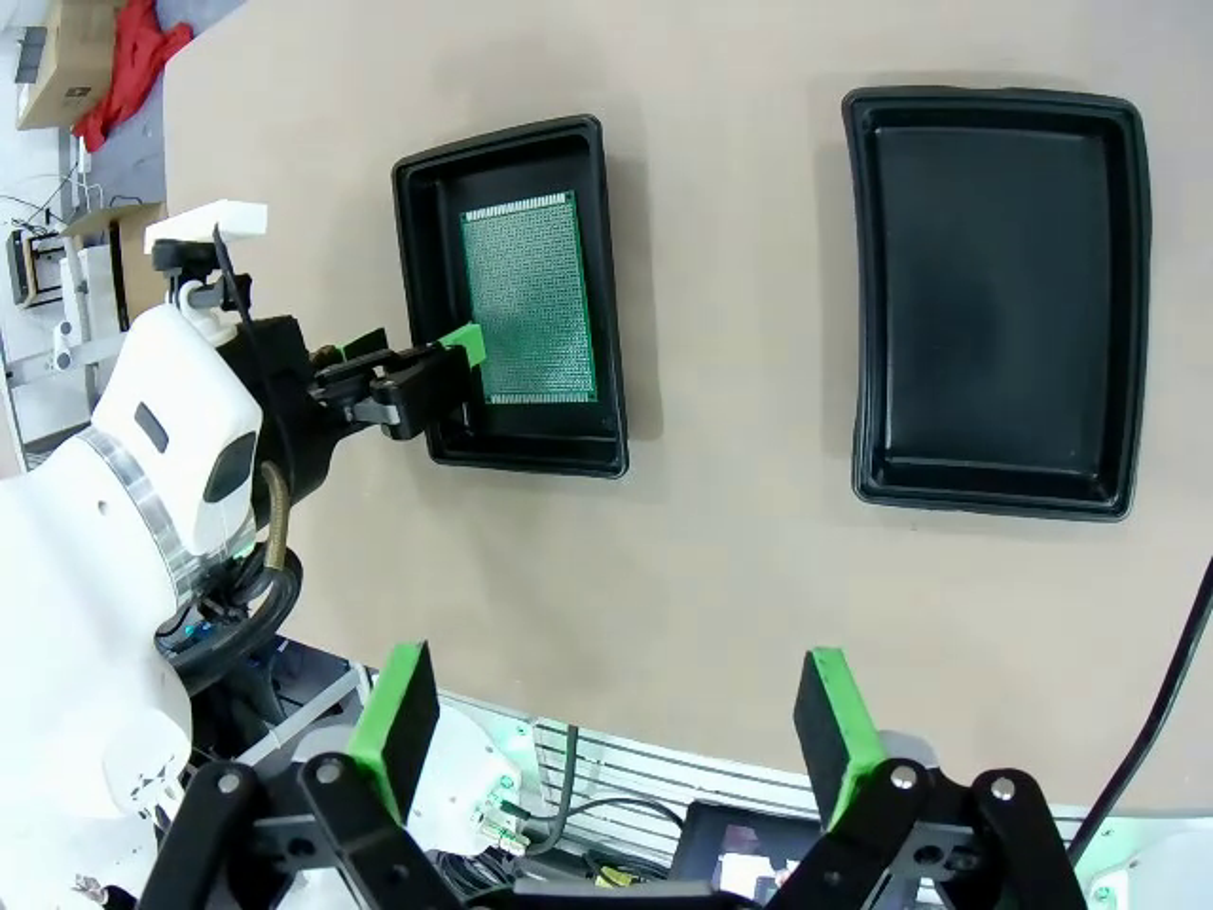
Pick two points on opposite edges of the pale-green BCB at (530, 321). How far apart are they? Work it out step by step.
Actual size ≈ 12.2 cm
Edge pixels: (516, 201), (541, 404)
Size in pixels = √((541 - 516)² + (404 - 201)²) = 205 px
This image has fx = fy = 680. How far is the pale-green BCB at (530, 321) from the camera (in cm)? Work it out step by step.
Depth = focal length × actual size / size in pixels = 680 × 12.2 / 205 = 40.5 cm
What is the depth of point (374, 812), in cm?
7.8
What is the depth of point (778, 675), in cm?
39.1
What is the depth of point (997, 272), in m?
0.270
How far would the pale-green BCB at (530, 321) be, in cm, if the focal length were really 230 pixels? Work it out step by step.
Depth = focal length × actual size / size in pixels = 230 × 12.2 / 205 = 13.7 cm
